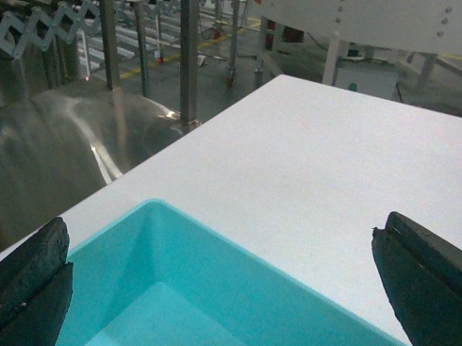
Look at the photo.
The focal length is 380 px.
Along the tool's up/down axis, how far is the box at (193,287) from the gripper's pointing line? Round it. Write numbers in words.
Down by twenty-two centimetres.
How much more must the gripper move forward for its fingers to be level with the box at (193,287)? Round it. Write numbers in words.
Fifteen centimetres.
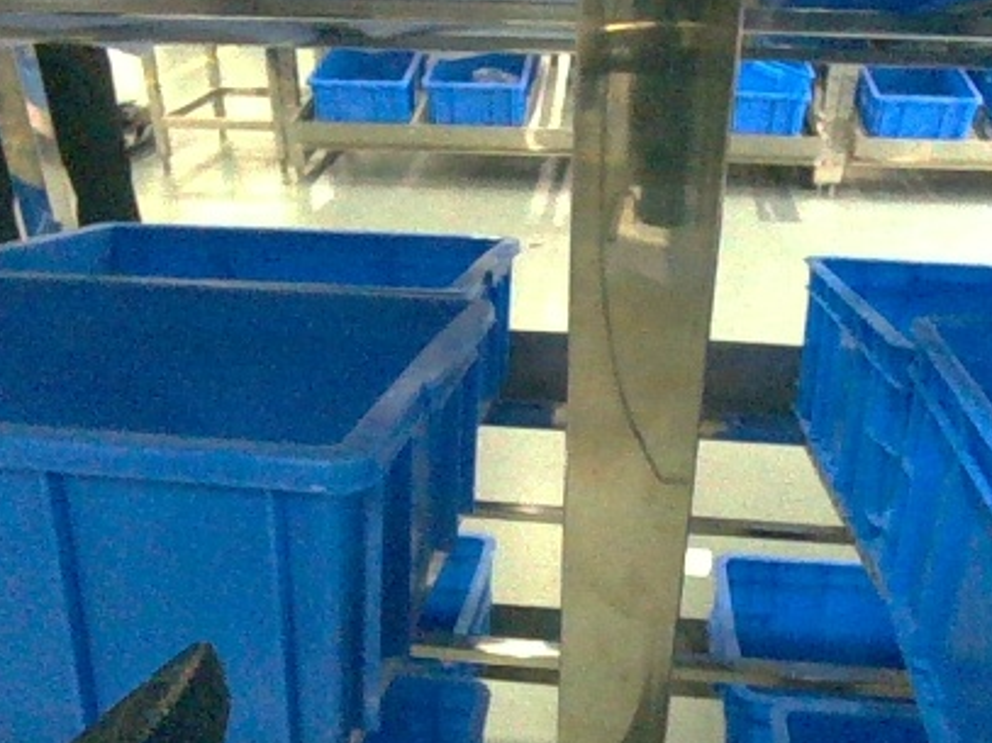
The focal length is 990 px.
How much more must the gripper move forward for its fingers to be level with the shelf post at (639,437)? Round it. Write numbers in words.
Seventeen centimetres.
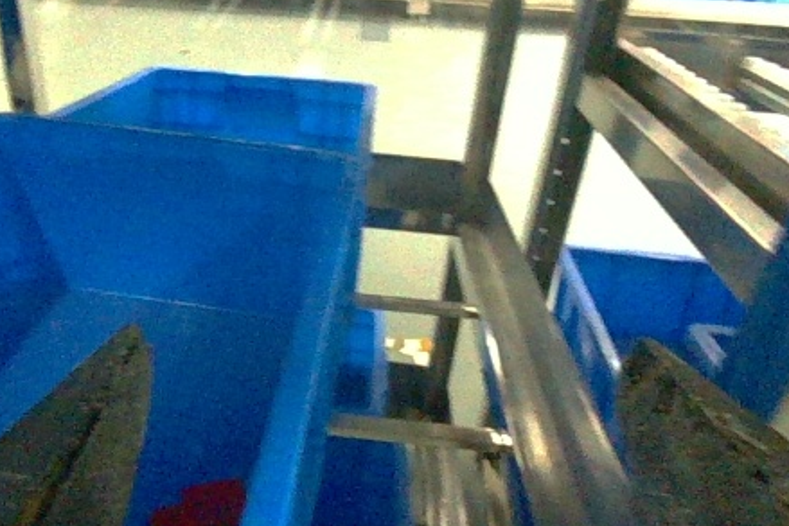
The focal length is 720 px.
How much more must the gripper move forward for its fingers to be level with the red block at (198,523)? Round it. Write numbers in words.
Eighteen centimetres.
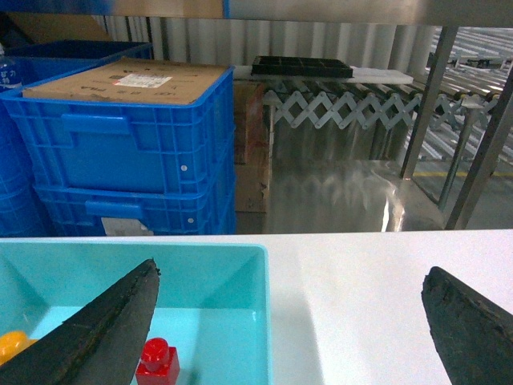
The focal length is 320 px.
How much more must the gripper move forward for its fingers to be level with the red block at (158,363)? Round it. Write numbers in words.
Ten centimetres.
